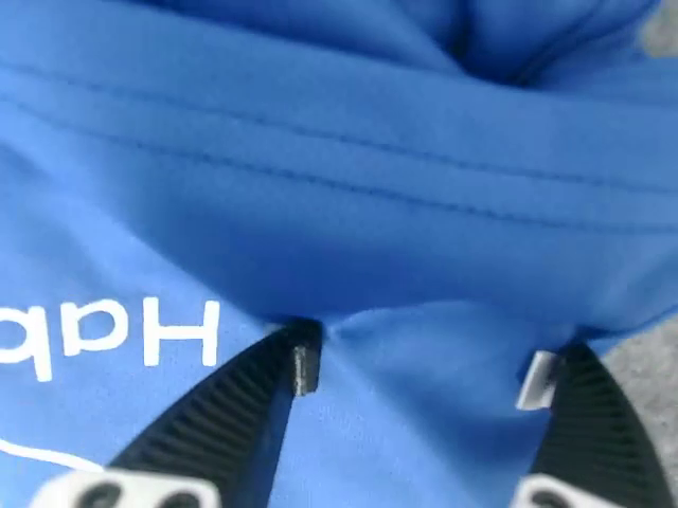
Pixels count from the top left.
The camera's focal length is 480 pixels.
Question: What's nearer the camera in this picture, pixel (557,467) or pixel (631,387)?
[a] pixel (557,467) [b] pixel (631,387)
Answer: a

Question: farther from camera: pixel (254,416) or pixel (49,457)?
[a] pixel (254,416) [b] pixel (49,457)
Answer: b

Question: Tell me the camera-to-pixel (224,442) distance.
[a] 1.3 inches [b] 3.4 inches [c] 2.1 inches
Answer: b

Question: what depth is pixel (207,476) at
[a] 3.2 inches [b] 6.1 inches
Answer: a

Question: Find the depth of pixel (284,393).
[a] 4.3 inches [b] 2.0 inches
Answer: a

